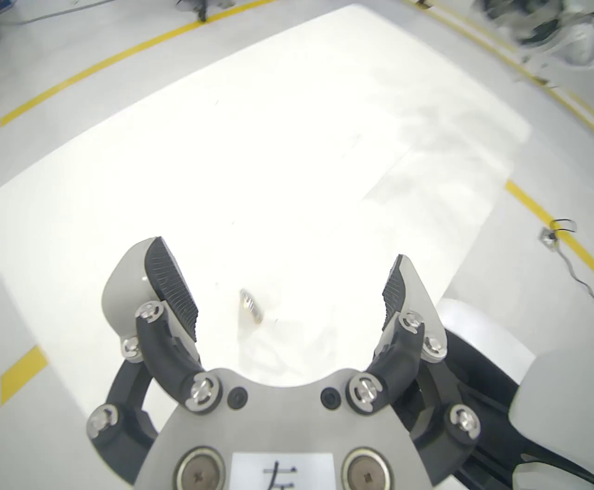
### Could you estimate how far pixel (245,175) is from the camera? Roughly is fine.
Along the camera's viewing axis, pixel (245,175) is 350 mm out.

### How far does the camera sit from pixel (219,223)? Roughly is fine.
Pixel (219,223) lies at roughly 319 mm from the camera.

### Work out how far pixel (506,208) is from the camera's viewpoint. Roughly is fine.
From where the picture was taken, pixel (506,208) is about 1353 mm away.

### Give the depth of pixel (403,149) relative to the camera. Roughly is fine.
Judging by eye, pixel (403,149) is 408 mm from the camera.

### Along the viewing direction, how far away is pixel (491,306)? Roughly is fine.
The camera is separated from pixel (491,306) by 1100 mm.

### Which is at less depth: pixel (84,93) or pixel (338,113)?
Comparing pixel (84,93) with pixel (338,113), the nearer to the camera is pixel (338,113).

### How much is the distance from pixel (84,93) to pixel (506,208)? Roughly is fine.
Measured point to point, pixel (84,93) and pixel (506,208) are 2859 mm apart.

